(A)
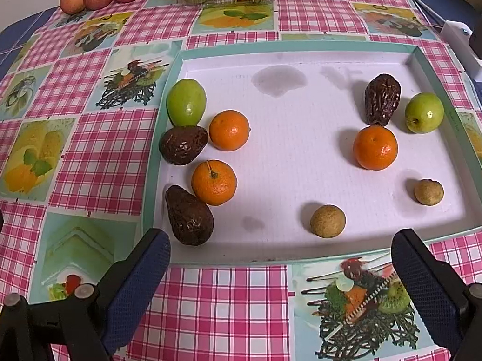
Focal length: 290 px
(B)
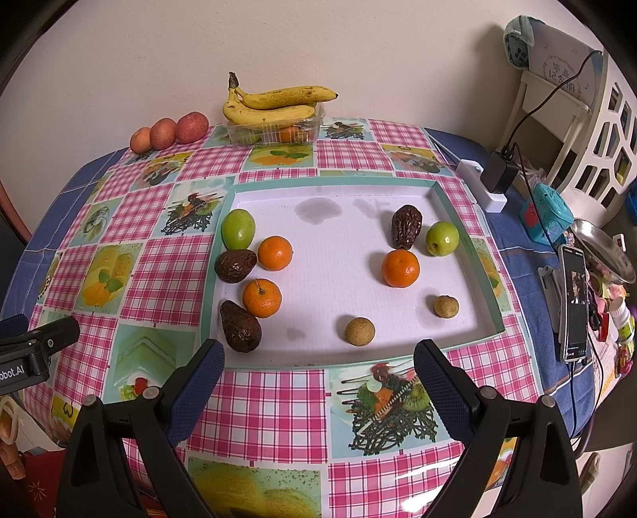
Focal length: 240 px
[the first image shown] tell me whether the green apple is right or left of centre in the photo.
right

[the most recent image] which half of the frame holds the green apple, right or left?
right

